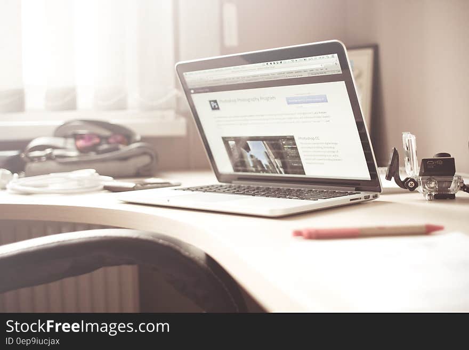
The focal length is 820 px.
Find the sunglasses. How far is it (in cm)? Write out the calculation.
Position in the image: (97, 140)
Opposite edges: (75, 142), (128, 139)
Apparent span = √((128 − 75)² + (142 − 139)²) = 53 px
True span ≈ 9.8 cm
Distance from the camera = focal length × true span / apparent span = 820 × 9.8 / 53 = 151.6 cm
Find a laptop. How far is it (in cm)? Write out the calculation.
Position in the image: (276, 134)
Opposite edges: (120, 194), (363, 121)
Apparent span = √((363 − 120)² + (194 − 121)²) = 254 px
True span ≈ 34.3 cm
Distance from the camera = focal length × true span / apparent span = 820 × 34.3 / 254 = 110.7 cm
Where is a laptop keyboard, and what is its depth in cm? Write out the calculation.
Position in the image: (271, 192)
Opposite edges: (175, 188), (357, 193)
Apparent span = √((357 − 175)² + (193 − 188)²) = 182 px
True span ≈ 24.0 cm
Distance from the camera = focal length × true span / apparent span = 820 × 24.0 / 182 = 108.1 cm
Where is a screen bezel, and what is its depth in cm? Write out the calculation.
Position in the image: (281, 56)
Opposite edges: (177, 63), (375, 162)
Apparent span = √((375 − 177)² + (162 − 63)²) = 221 px
True span ≈ 29.2 cm
Distance from the camera = focal length × true span / apparent span = 820 × 29.2 / 221 = 108.3 cm
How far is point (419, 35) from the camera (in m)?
1.49
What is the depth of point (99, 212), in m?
1.08
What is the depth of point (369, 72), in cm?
167.3
